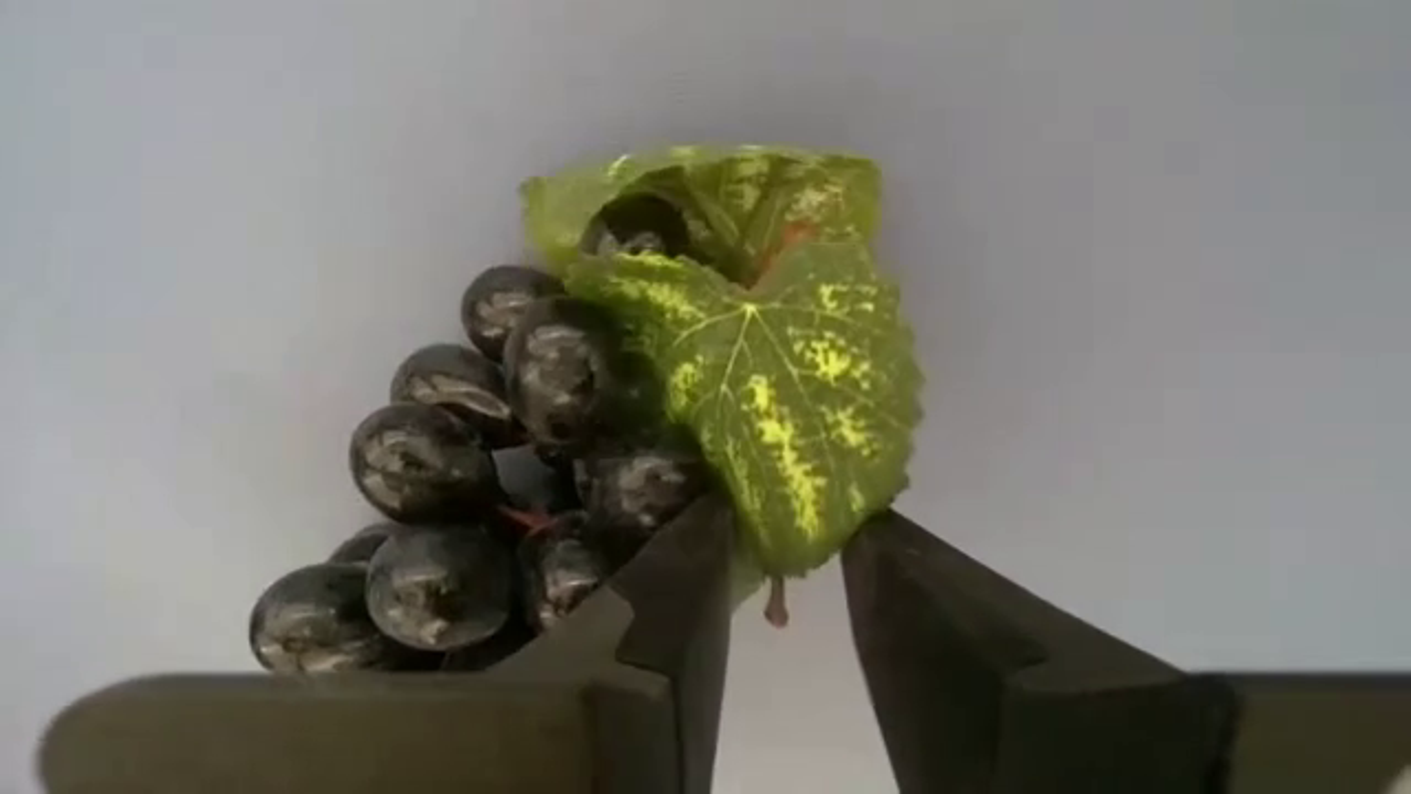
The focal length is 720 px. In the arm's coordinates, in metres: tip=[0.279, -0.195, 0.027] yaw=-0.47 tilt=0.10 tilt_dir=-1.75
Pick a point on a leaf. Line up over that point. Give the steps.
Leaf: pixel (785, 365)
Going straight down, the gripper lands at: (777, 528)
Gap right in the image ≈ 0.000 m
Gap up in the image ≈ 0.029 m
Image right, in the arm's axes = (cos(yaw), sin(yaw)) = (cos(-0.47), sin(-0.47)) = (0.892, -0.453)
Image up, in the arm's axes = (-sin(yaw), cos(yaw)) = (0.453, 0.892)
Move = gap right · image right + gap up · image up = 0.000 · (0.892, -0.453) + 0.029 · (0.453, 0.892) = (0.013, 0.026) m
New position = tip + move = (0.279, -0.195) + (0.013, 0.026) = (0.292, -0.169) m
Distance to move = √(0.013² + 0.026²) = 0.029 m
Lined up before the move (within 0.02 m)? 0.029 ≥ 0.02, so no
